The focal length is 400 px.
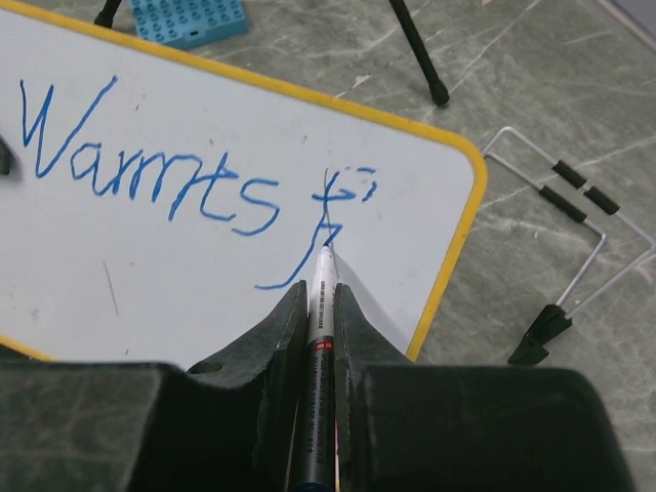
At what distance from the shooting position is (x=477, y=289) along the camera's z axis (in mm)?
401

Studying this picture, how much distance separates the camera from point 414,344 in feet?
0.68

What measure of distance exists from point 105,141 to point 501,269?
1.175 feet

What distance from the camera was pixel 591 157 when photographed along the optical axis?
1.438 feet

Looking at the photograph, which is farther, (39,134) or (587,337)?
(587,337)

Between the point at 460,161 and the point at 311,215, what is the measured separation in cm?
7.6

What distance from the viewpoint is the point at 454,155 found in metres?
0.18

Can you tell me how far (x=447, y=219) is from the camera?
189 mm

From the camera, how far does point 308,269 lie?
0.690 ft

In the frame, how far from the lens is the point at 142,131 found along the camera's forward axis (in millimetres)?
213

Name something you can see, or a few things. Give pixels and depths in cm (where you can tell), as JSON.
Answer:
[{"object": "wire holder", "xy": [563, 204]}, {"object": "marker", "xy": [323, 308], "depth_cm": 13.6}]

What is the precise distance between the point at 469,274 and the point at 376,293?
0.764 feet

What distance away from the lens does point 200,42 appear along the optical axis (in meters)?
0.48

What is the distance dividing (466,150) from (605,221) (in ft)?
1.07

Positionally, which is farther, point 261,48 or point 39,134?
point 261,48

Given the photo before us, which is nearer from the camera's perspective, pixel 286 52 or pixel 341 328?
pixel 341 328

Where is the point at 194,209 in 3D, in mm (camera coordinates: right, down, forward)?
(-77, -19, 220)

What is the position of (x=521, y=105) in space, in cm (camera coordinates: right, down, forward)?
(21.2, -15.9, 45.8)
